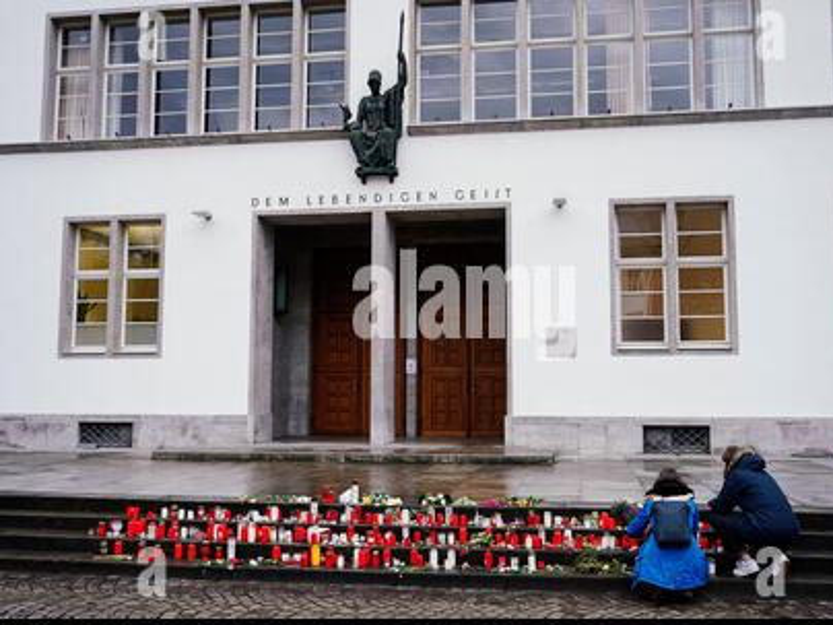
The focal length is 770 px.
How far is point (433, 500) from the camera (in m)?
8.219
